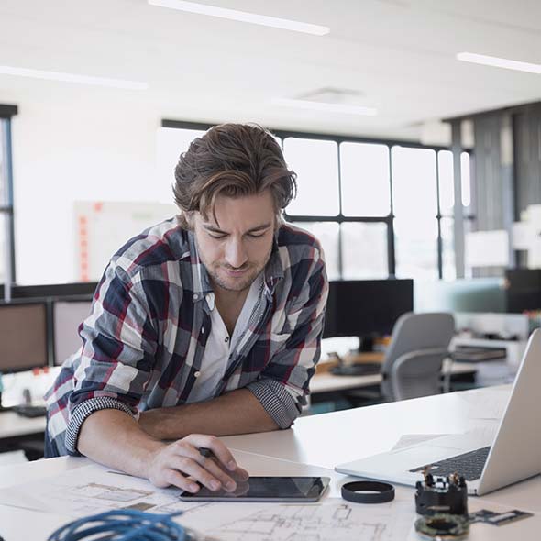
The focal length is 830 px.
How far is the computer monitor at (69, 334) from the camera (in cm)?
382.2
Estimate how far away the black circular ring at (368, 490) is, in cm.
122.6
